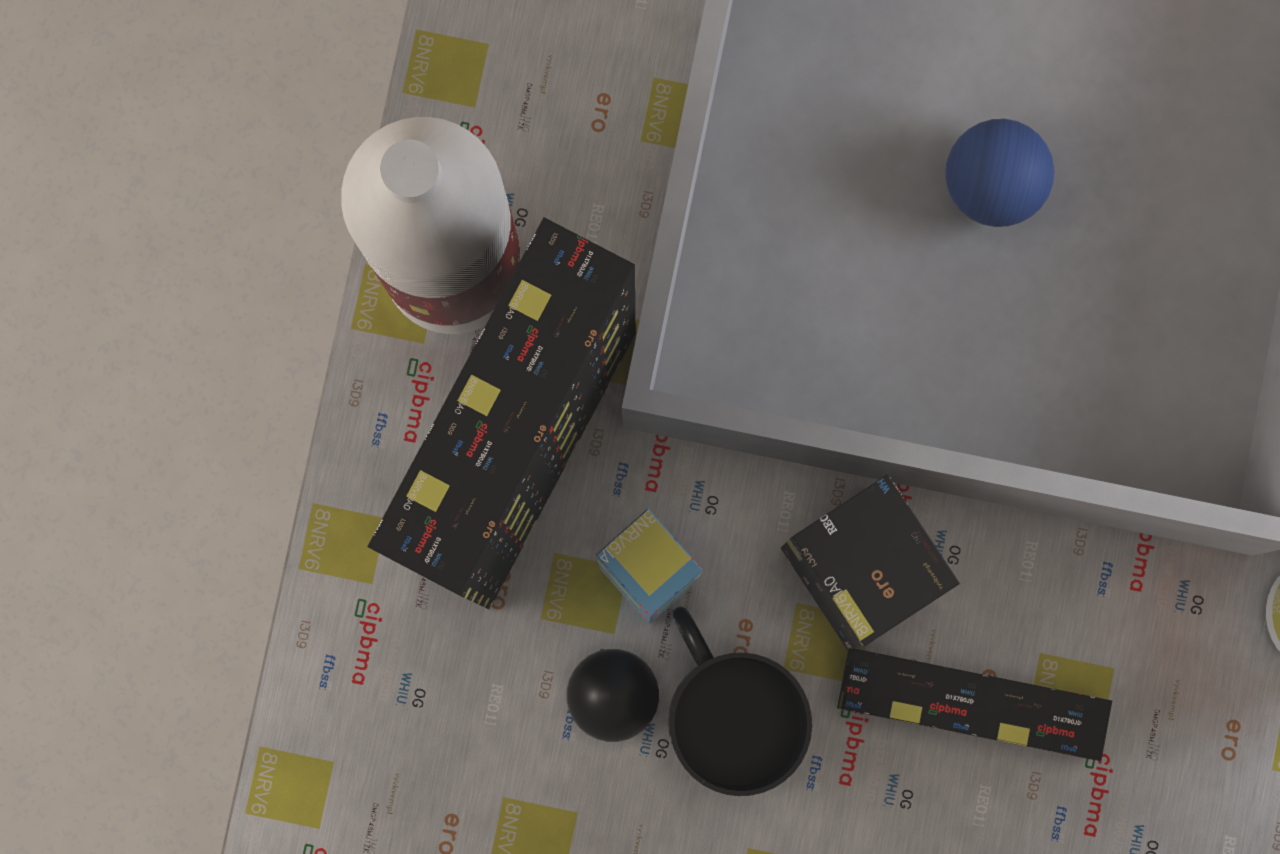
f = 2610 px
Question: Distance from camera to the box near (869, 564): does it exceed 0.64 m? (Y/N)
Answer: Y

Question: Which is nearest the camera out of the bottle near (432, 222) and pixel (955, 151)?
Answer: The bottle near (432, 222)

Question: How far is pixel (758, 774) from where the picture was taken (m)? Roughly is fine.
Answer: ~1.6 m

Question: So how far is the bottle near (432, 222) from the ball near (612, 695) (m)? Roughly is fine.
Answer: ~0.3 m

Question: Would the ball near (612, 695) be more than 0.65 m from the camera in this shot? (Y/N)
Answer: Y

Question: Let me know the depth of pixel (1227, 295). In m, please. Roughly is fine.
Answer: ~1.6 m

Question: How far away from the viewer does pixel (702, 178) sit (m)? Roughly is fine.
Answer: ~1.6 m

